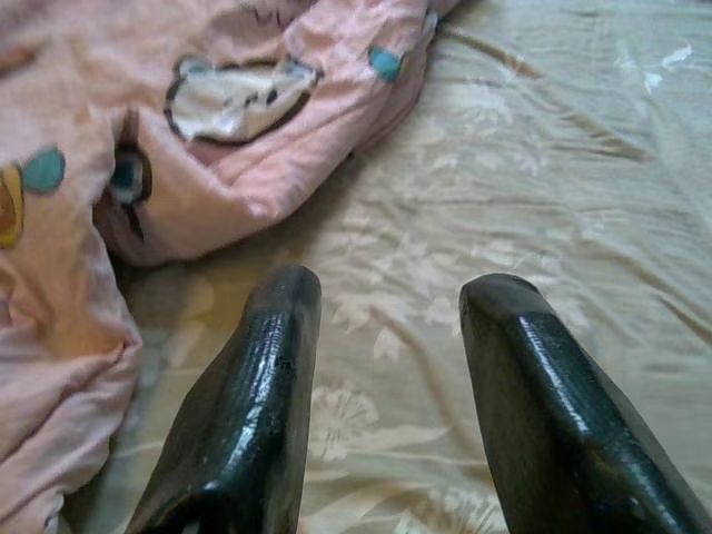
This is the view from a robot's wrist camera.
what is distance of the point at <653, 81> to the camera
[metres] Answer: about 0.594 m
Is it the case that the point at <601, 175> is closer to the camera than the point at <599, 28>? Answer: yes
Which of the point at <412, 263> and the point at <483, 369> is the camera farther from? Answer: the point at <412, 263>
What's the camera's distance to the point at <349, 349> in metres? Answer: about 0.362 m
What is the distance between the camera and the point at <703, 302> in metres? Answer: about 0.392 m
